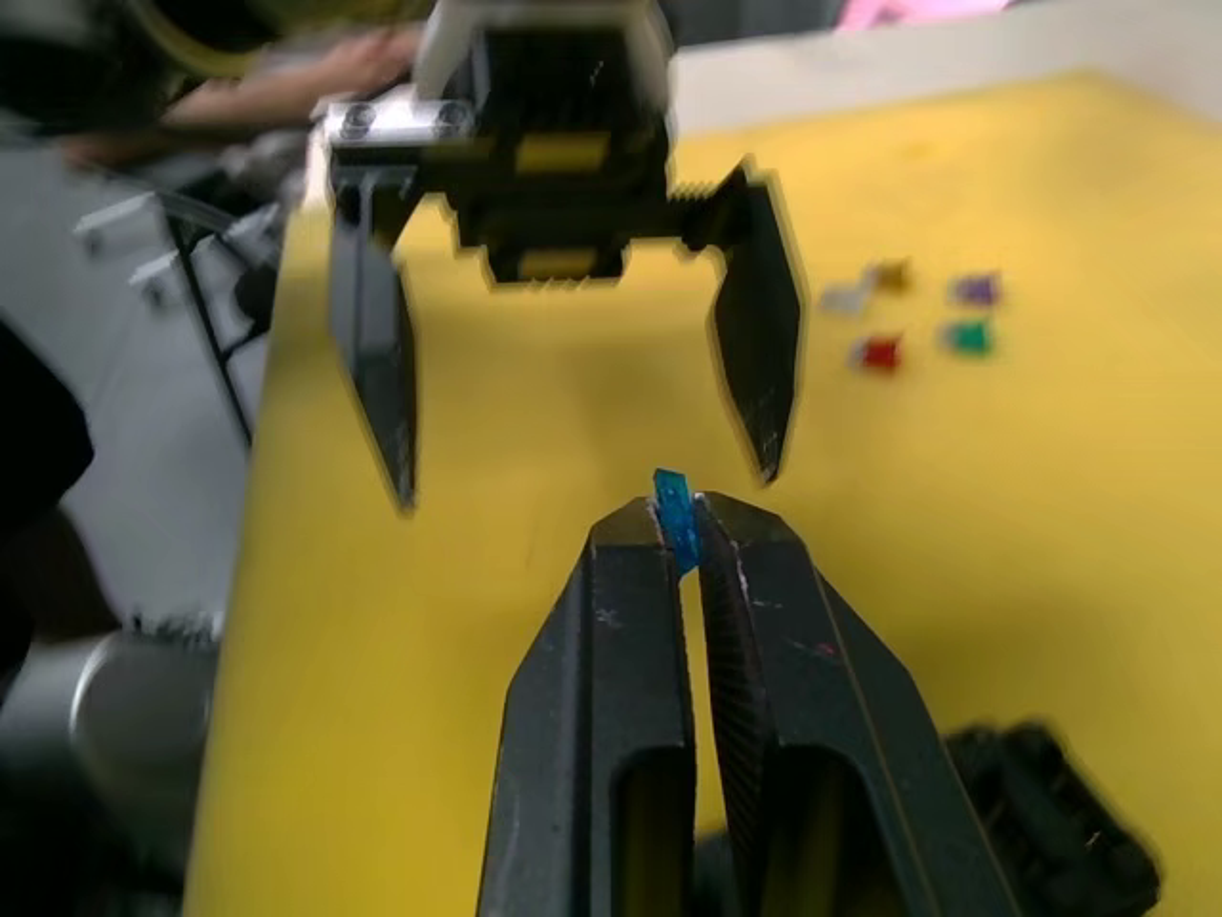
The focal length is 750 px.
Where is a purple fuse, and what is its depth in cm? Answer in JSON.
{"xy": [974, 287], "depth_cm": 31.9}
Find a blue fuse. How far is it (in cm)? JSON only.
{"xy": [673, 497], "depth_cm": 10.0}
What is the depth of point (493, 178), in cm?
16.4
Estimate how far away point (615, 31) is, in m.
0.151
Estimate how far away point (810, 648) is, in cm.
6.6
